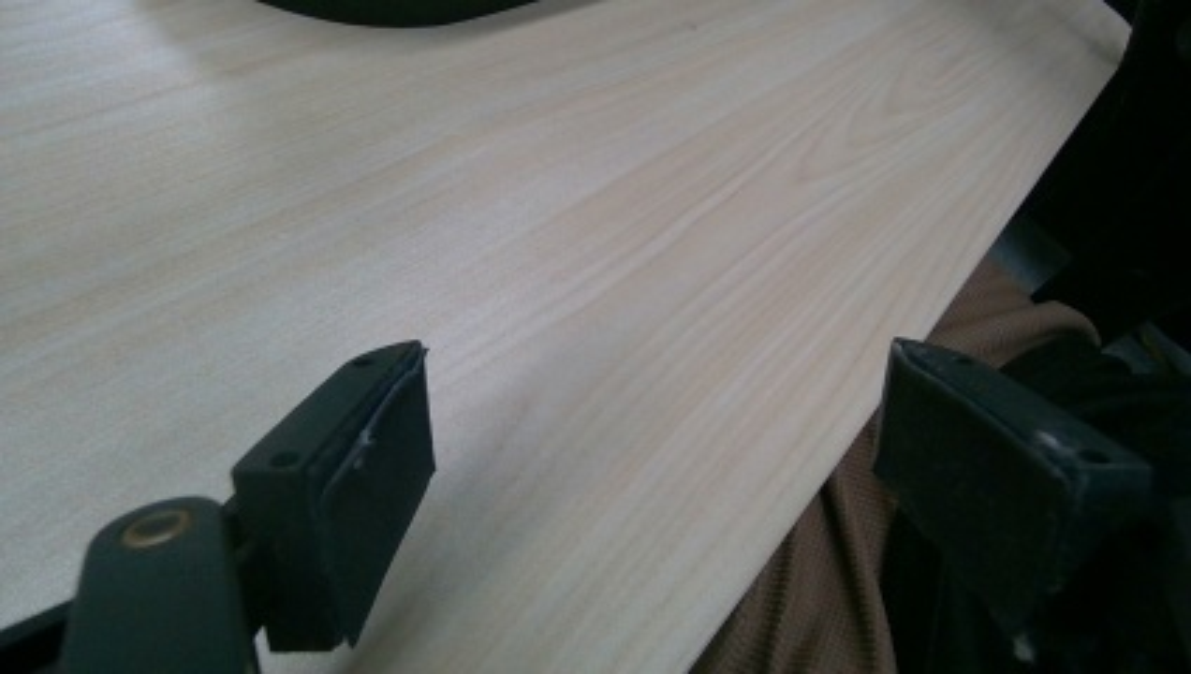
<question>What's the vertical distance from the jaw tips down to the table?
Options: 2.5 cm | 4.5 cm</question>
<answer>4.5 cm</answer>
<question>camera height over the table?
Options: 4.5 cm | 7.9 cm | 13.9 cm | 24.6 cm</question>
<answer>13.9 cm</answer>
